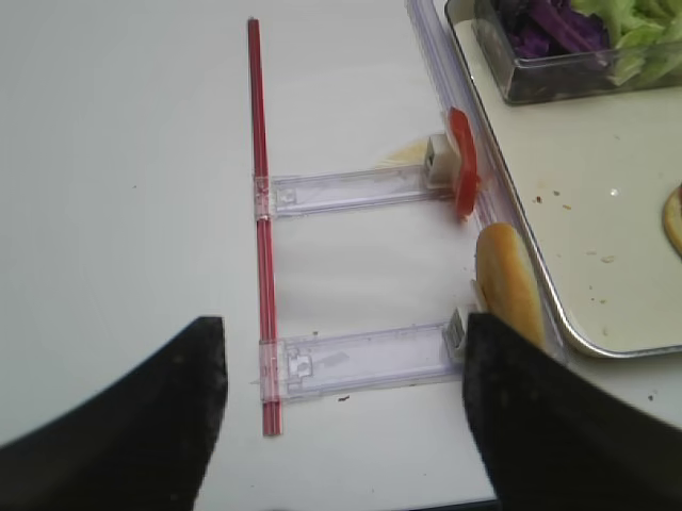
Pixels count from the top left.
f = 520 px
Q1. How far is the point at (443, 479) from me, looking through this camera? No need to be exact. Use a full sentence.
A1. From the viewpoint of this photo, the point at (443, 479) is 30 cm away.

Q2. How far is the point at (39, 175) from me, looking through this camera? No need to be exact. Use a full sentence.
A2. From the viewpoint of this photo, the point at (39, 175) is 43 cm away.

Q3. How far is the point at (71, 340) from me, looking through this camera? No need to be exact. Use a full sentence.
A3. From the viewpoint of this photo, the point at (71, 340) is 35 cm away.

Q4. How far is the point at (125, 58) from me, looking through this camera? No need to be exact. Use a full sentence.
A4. From the viewpoint of this photo, the point at (125, 58) is 51 cm away.

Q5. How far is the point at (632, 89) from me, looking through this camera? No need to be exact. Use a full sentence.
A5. From the viewpoint of this photo, the point at (632, 89) is 46 cm away.

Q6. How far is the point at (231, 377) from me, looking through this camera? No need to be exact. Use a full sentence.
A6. From the viewpoint of this photo, the point at (231, 377) is 33 cm away.

